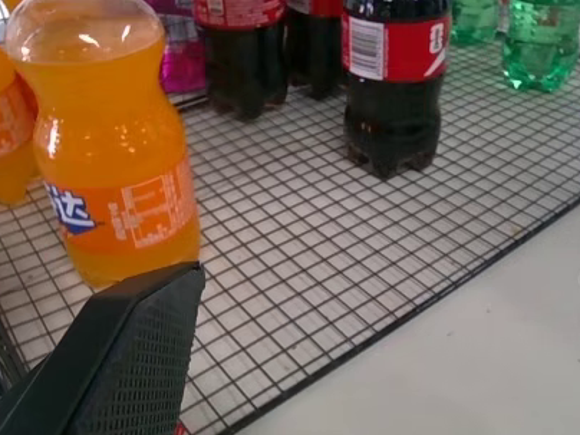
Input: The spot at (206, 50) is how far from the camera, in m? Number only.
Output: 0.38
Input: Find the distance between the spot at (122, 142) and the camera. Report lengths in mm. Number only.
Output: 229
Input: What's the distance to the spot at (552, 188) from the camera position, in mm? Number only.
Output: 325
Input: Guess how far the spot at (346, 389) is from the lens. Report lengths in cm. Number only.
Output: 23
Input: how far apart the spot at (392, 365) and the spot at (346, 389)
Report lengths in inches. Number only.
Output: 1
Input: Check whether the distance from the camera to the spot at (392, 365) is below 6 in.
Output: No
